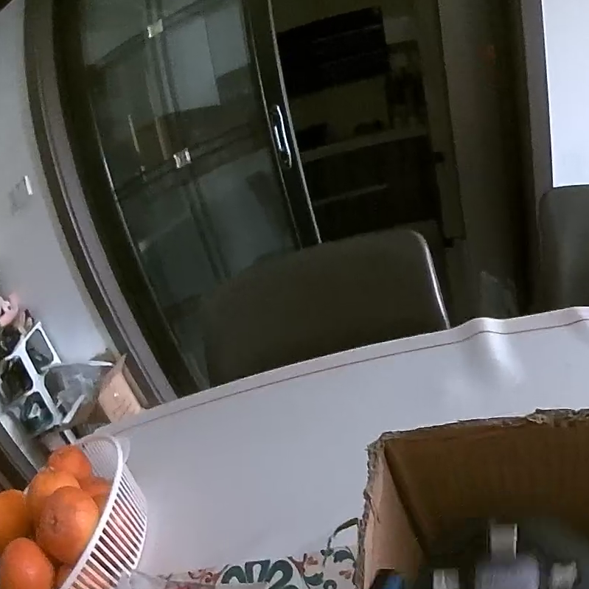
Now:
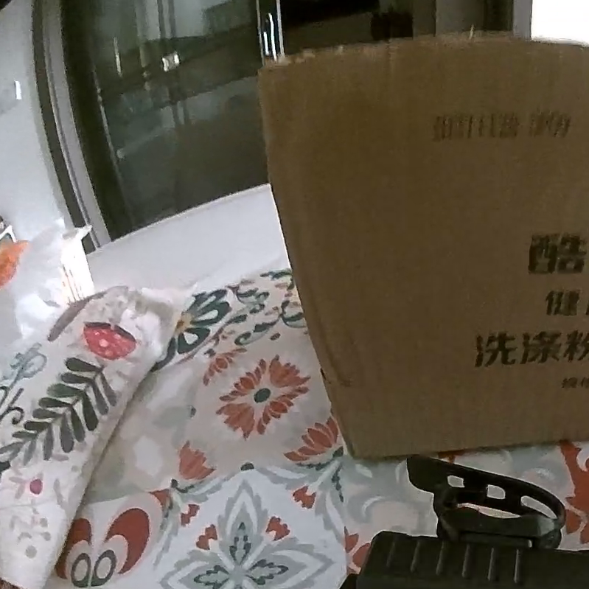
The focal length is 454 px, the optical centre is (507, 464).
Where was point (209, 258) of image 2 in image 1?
[261, 499]
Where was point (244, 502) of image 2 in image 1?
out of view
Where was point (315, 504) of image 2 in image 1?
out of view
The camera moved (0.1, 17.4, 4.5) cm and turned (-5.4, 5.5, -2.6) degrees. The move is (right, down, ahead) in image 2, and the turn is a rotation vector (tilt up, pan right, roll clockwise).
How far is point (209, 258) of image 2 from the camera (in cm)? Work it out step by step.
In image 1: (261, 499)
Lens distortion: too large to triangulate
Depth ~ 31.5 cm
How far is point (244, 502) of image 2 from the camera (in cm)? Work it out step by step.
In image 1: out of view, so can't triangulate
Depth ~ 16.9 cm
